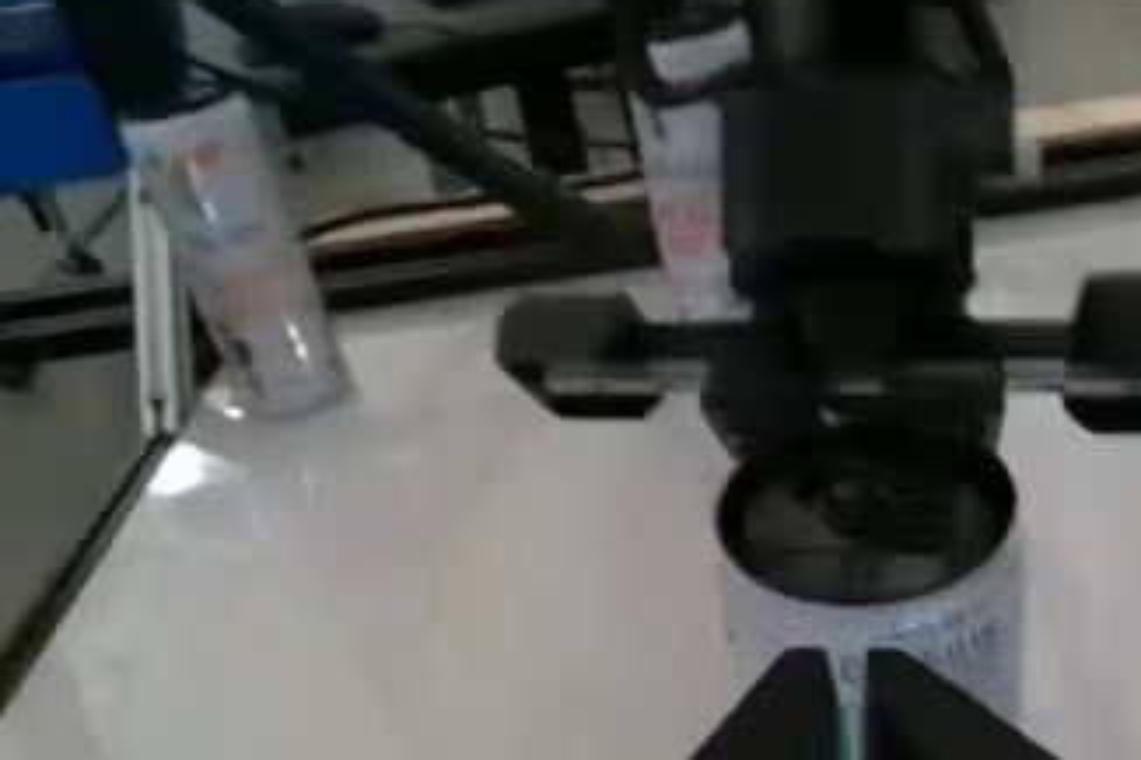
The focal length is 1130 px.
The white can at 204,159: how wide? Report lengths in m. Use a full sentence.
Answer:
The width across the white can at 204,159 works out to 0.05 m.
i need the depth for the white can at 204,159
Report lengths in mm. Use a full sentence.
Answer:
From where the picture was taken, the white can at 204,159 is about 513 mm away.
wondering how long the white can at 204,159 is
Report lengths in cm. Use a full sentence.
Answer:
The actual length of the white can at 204,159 is close to 16 cm.
